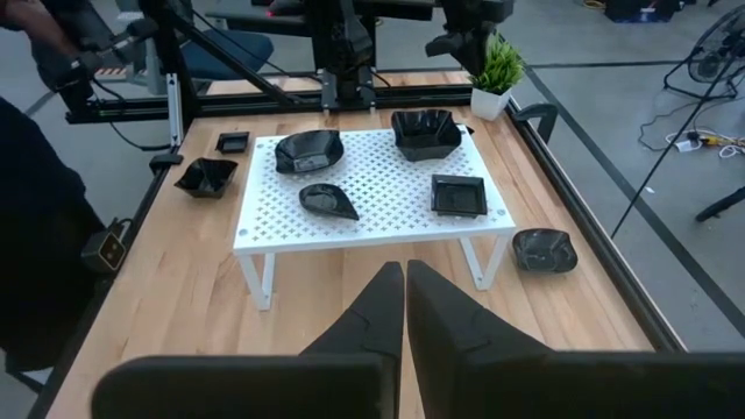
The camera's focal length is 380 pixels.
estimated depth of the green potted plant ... 76.5 centimetres
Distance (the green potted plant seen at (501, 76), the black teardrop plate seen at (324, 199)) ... 52.6 centimetres
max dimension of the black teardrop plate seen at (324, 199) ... 6.4 centimetres
